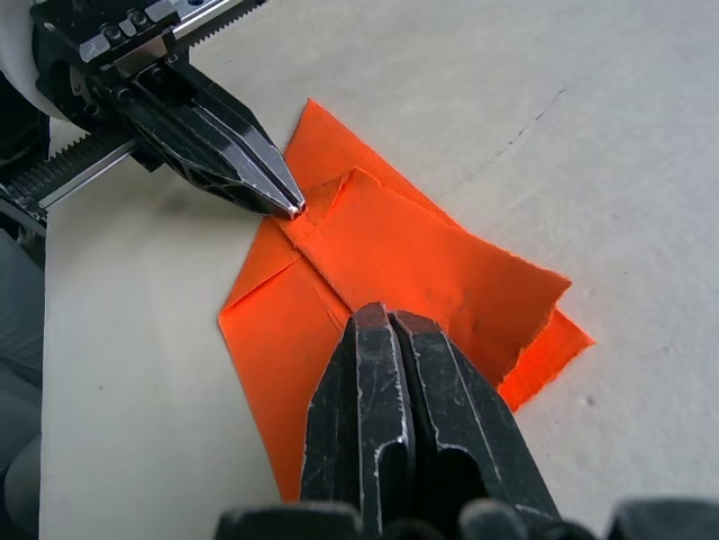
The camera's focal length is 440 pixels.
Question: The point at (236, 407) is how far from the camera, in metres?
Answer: 0.12 m

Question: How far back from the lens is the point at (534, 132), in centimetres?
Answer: 13 cm

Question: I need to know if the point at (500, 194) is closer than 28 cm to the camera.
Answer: Yep

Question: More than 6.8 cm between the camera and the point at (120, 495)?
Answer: Yep

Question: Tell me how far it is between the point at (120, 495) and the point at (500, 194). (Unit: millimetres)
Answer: 138 mm

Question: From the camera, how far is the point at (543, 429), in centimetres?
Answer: 9 cm

